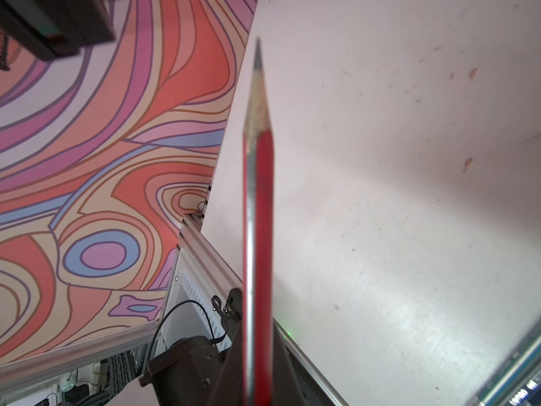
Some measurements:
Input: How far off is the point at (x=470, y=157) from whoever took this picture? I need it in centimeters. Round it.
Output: ~18 centimeters
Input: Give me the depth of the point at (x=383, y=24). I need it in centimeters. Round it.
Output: ~23 centimeters
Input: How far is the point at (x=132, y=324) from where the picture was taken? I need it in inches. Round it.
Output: ~20 inches
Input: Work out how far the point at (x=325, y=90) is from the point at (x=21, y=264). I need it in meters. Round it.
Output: ~0.51 meters
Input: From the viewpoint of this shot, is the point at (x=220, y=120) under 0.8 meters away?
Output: Yes
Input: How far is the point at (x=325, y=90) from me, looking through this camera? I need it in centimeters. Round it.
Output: ~27 centimeters
